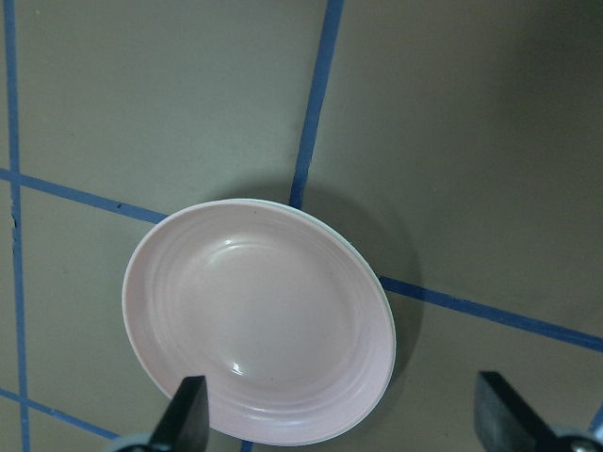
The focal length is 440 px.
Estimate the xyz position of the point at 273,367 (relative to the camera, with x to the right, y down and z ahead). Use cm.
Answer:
(-2.4, 11.3, 35.3)

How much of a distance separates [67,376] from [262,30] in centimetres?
36.9

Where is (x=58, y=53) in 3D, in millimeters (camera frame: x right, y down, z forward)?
(-183, -131, 325)

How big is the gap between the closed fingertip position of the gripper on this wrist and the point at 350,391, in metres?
0.187

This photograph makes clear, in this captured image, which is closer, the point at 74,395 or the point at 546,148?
the point at 546,148

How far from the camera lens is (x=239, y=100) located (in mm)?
301

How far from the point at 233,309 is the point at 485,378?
0.237 meters

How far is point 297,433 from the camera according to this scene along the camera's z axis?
0.348 metres

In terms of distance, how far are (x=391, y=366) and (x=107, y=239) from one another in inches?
9.78

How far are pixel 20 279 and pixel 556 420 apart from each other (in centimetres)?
46.1

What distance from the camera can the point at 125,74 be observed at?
31.7 centimetres

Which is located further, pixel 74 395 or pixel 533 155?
pixel 74 395

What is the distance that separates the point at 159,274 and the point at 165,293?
1.9cm

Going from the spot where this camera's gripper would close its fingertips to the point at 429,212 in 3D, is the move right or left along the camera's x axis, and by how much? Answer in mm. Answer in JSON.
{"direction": "right", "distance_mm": 71}

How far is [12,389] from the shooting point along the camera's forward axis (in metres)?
0.451

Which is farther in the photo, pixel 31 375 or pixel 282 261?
pixel 31 375

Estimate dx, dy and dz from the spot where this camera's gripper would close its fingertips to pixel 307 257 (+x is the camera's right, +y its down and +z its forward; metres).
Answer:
(-0.010, -0.036, 0.152)

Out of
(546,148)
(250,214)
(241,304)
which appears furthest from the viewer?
(241,304)

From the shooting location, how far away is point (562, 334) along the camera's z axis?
0.293 metres

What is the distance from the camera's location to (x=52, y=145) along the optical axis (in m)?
0.351

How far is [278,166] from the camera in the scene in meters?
0.308

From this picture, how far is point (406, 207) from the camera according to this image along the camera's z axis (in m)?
0.294

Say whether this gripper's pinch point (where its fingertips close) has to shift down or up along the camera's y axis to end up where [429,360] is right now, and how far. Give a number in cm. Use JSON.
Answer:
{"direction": "down", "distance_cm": 4.0}

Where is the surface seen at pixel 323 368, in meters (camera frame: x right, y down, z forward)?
(0.015, 0.110, 0.342)

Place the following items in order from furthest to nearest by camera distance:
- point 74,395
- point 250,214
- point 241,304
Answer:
point 74,395 > point 241,304 > point 250,214

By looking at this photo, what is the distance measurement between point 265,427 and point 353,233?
0.180 metres

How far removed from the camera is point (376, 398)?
1.027ft
